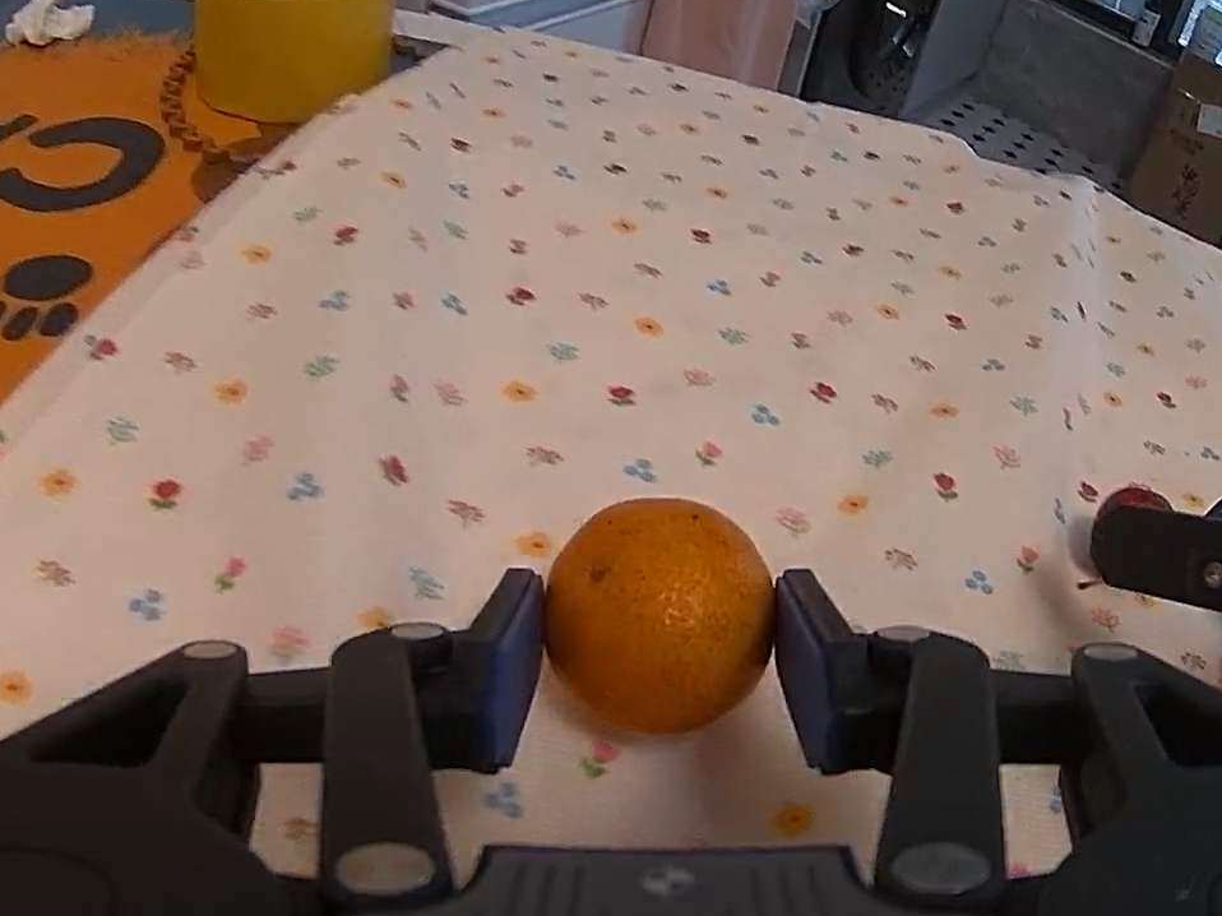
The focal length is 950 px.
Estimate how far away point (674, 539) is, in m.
0.15
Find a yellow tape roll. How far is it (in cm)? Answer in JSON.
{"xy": [294, 17], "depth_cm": 30.2}
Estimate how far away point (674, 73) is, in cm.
41.4
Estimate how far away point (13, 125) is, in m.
0.29
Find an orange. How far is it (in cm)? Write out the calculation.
Location: (656, 593)
Edges: (658, 498), (658, 734)
Size in pixels = 734 - 498 = 236 px
Physical size ≈ 3.8 cm
Depth = focal length × physical size / size in pixels = 950 × 3.8 / 236 = 15.3 cm
